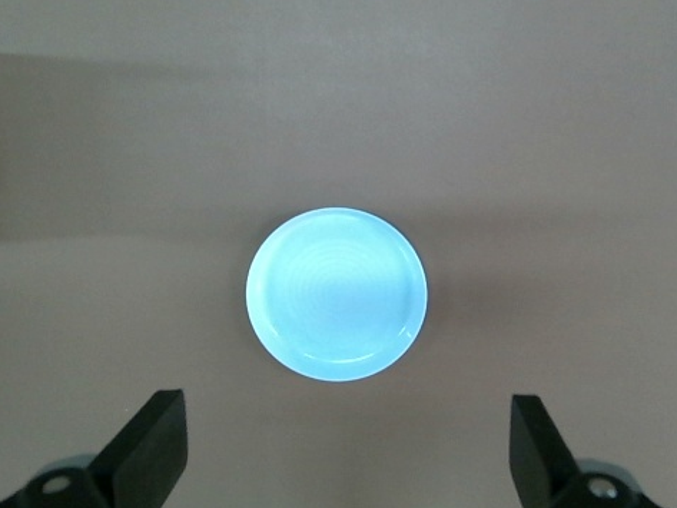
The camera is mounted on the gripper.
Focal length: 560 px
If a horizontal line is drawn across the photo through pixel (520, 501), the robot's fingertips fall above it.
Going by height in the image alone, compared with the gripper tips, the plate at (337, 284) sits higher.
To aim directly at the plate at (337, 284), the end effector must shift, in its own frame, down.
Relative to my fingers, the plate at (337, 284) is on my left.
